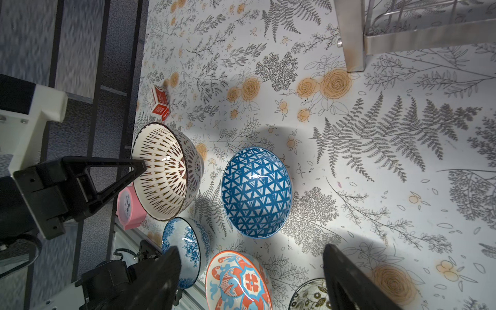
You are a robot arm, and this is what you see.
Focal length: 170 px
With the gripper as reference, the white lattice bowl at pixel (x=168, y=185) sits to the left.
Centering the tool tip on the blue triangle-patterned bowl at pixel (x=257, y=188) calls for a sideways translation of 10 mm to the right.
The axial distance from the jaws to the blue triangle-patterned bowl at pixel (x=257, y=188) is 174 mm.
